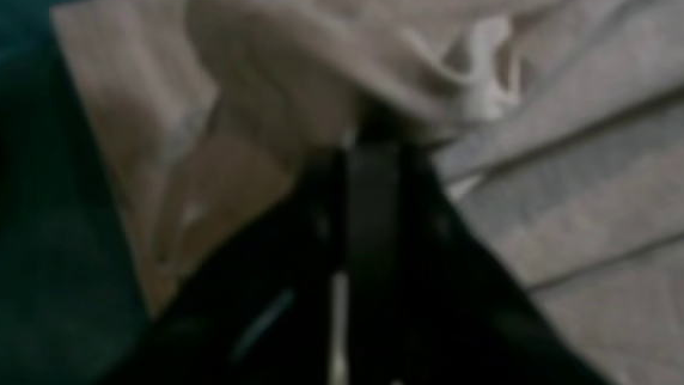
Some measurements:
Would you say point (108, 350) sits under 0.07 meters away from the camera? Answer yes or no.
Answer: no
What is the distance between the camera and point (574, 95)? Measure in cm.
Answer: 16.2 centimeters
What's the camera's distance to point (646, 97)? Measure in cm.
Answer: 16.4 centimeters
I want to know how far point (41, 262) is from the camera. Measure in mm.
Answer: 165 millimeters
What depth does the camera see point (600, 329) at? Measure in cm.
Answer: 16.6 centimeters
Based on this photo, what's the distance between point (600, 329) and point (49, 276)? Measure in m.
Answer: 0.142 meters
